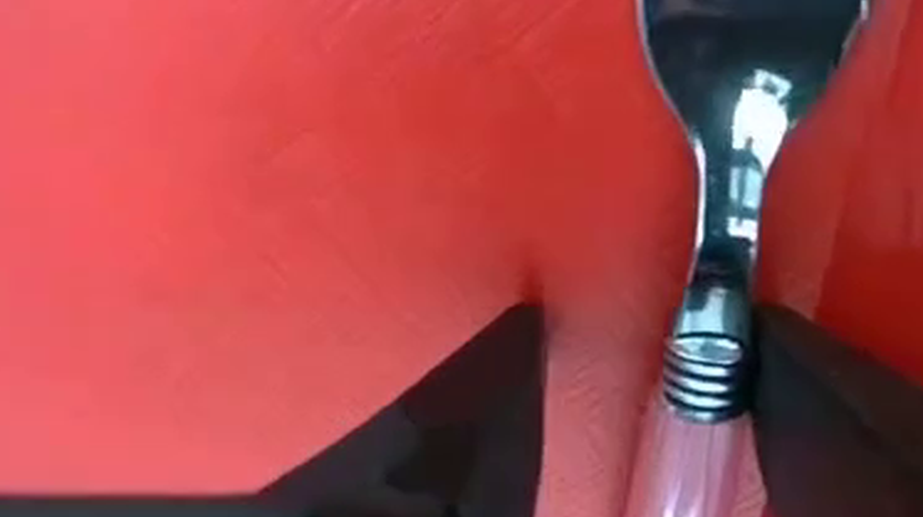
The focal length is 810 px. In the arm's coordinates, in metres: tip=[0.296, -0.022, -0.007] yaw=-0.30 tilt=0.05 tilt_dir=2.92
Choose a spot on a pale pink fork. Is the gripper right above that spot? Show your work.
Pale pink fork: at (726, 124)
Spot straight below the gripper: (649, 339)
Offset right in the picture ~ 0.007 m
Offset up in the picture ~ 0.031 m
Picture right, in the arm's axes = (cos(yaw), sin(yaw)) = (cos(-0.30), sin(-0.30)) = (0.955, -0.296)
Picture up, in the arm's axes = (-sin(yaw), cos(yaw)) = (0.296, 0.955)
Move = offset right * picture right + offset up * picture up = 0.007 * (0.955, -0.296) + 0.031 * (0.296, 0.955) = (0.016, 0.028) m
Target = tip + move = (0.296, -0.022) + (0.016, 0.028) = (0.312, 0.006) m
Length of the move = sqrt(0.016**2 + 0.028**2) = 0.032 m
Lined up (within 0.02 m)? 0.032 >= 0.02, so no
